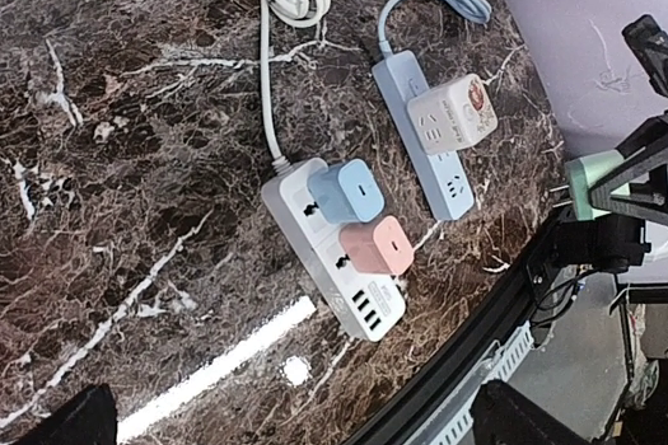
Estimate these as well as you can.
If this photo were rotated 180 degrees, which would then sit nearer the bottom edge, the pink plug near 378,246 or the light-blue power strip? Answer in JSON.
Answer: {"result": "the light-blue power strip"}
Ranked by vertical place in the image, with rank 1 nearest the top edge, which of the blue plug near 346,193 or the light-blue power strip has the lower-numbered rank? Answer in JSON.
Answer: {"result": "the light-blue power strip"}
